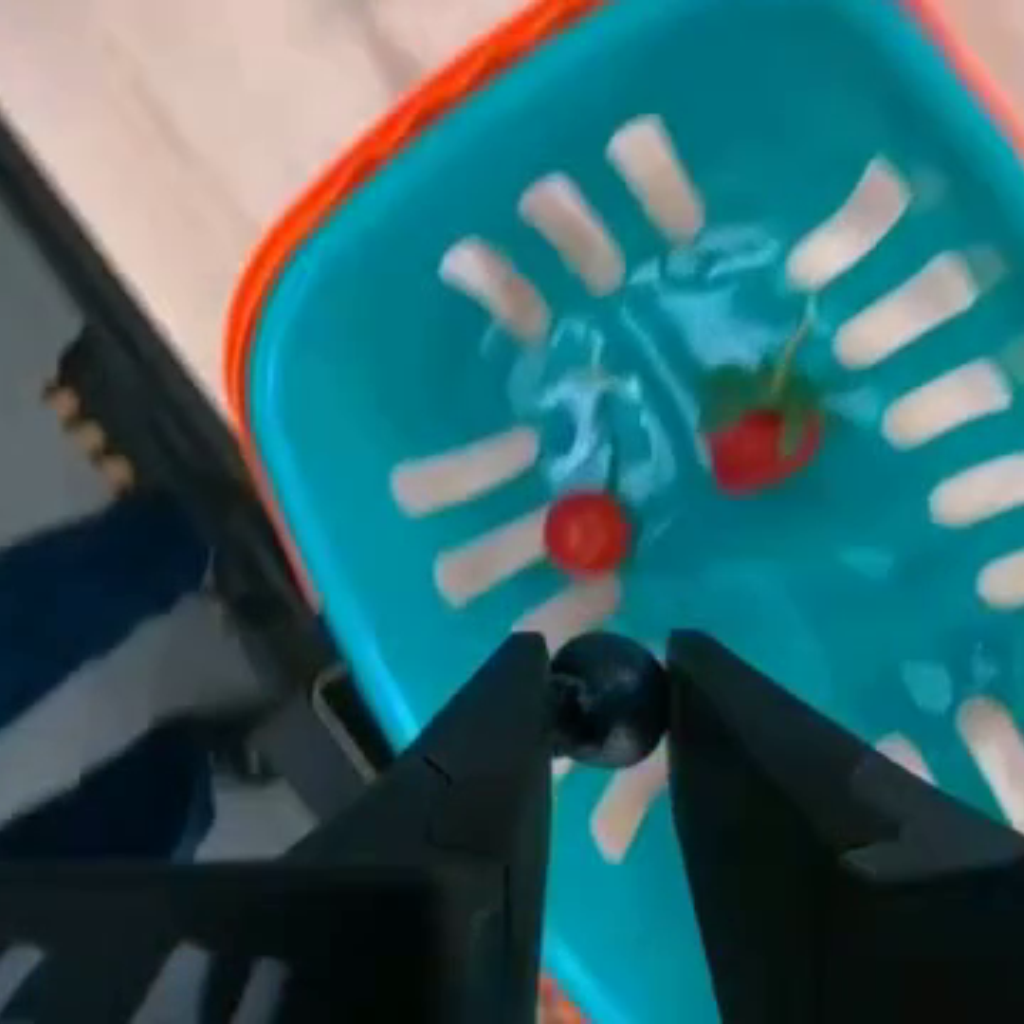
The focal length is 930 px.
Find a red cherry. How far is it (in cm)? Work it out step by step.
Location: (584, 521)
Edges: (544, 534), (630, 534)
Size in the image = 630 - 544 = 86 px
True size ≈ 2.5 cm
Distance from the camera = focal length · true size / size in the image = 930 · 2.5 / 86 = 27.0 cm
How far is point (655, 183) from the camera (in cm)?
25.3
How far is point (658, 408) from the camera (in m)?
0.278
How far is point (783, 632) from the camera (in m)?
0.278
